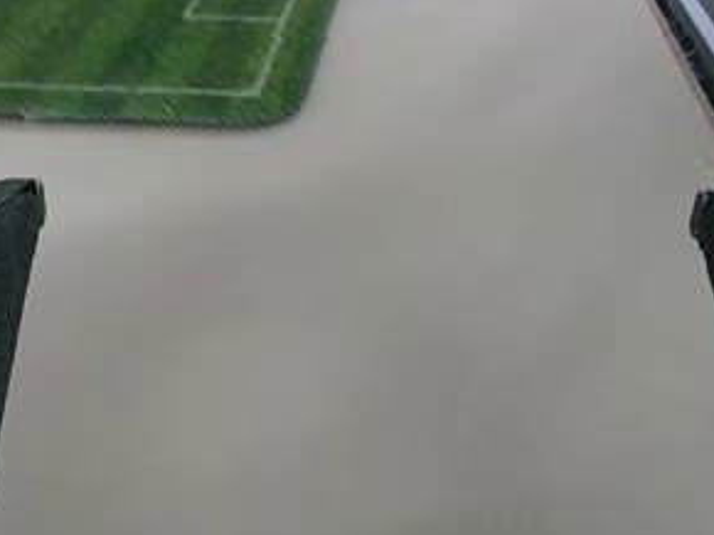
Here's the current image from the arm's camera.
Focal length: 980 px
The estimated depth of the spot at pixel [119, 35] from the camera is 0.266 m.
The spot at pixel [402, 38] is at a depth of 0.267 m.
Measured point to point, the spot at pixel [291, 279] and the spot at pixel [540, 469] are 0.059 m apart.
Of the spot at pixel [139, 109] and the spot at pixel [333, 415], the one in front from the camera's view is the spot at pixel [333, 415].
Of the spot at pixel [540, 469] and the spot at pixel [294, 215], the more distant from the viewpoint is the spot at pixel [294, 215].
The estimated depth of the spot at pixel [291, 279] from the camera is 0.180 m.
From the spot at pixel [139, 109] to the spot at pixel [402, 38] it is 0.079 m.
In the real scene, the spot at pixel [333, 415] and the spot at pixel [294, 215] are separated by 0.057 m, point to point.
